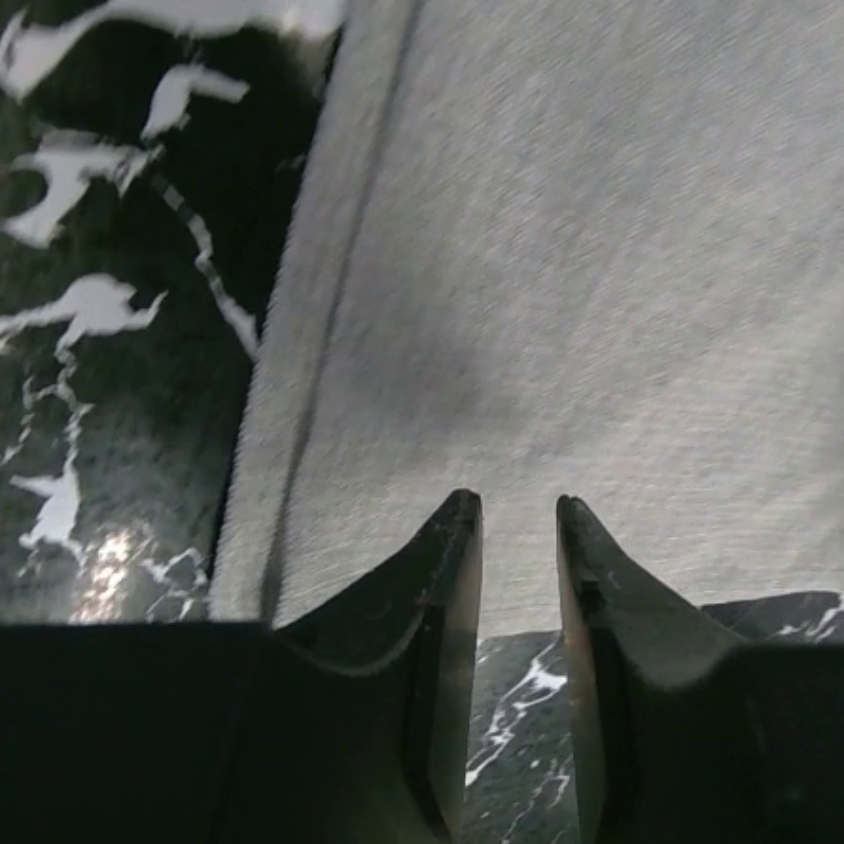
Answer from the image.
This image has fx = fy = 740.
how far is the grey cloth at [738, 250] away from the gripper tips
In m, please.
0.076 m

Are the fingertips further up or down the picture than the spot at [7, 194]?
down

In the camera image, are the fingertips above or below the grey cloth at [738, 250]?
below

